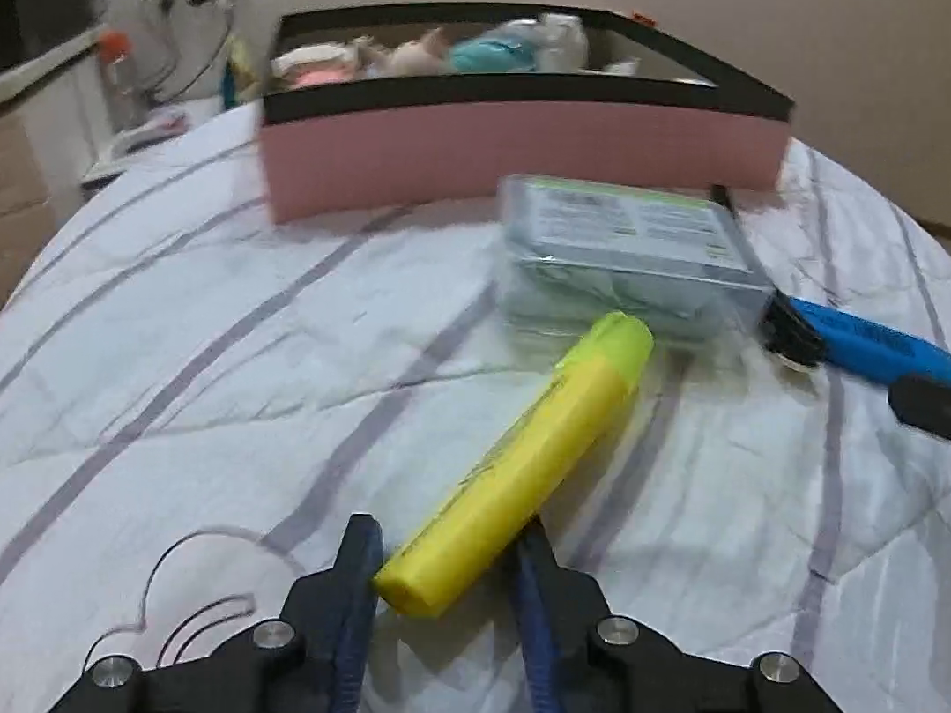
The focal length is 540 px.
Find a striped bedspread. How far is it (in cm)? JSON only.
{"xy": [188, 358], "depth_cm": 16.0}
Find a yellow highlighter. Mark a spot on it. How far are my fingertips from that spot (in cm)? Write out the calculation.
Where the fingertips would meet: at (437, 532), depth ≈ 13.1 cm
Yellow highlighter: at (523, 446), depth ≈ 11.4 cm
Ahead = object depth − fingertip depth = 11.4 − 13.1 = -1.7 cm
Right of the fingertips ≈ 1.8 cm
Down from the fingertips ≈ -2.3 cm
Total distance = √(ahead² + right² + down²) = √((-1.7)² + 1.8² + (-2.3)²) = 3.4 cm
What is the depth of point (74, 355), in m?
0.161
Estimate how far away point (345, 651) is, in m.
0.080
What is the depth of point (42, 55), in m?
0.715
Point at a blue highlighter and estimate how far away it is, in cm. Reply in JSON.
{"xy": [866, 345], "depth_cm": 15.6}
